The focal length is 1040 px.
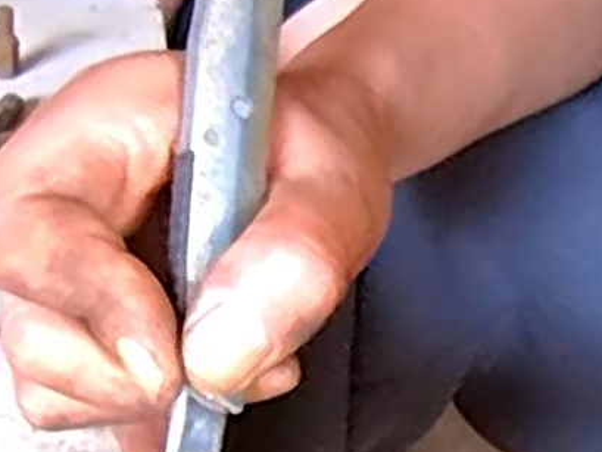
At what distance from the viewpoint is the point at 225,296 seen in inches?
7.29

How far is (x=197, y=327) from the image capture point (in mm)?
184

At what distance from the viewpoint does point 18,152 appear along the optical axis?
18.4 cm

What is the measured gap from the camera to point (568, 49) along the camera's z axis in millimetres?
347

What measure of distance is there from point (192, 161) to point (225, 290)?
0.095 feet

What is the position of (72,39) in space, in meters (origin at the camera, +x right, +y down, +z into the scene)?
(-0.103, -0.085, 0.468)

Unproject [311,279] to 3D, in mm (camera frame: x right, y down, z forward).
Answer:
(2, 9, 186)

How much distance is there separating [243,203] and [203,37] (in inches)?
1.37

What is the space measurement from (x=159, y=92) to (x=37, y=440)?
0.370 ft

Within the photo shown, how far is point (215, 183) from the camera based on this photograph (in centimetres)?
19.9

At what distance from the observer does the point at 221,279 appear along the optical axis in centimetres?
18.7

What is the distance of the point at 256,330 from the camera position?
184mm

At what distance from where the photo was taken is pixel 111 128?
0.633 ft

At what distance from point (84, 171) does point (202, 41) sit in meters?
0.040

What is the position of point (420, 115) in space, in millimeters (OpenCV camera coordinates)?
(34, -31, 294)

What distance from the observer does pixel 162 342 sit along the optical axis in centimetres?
18.2
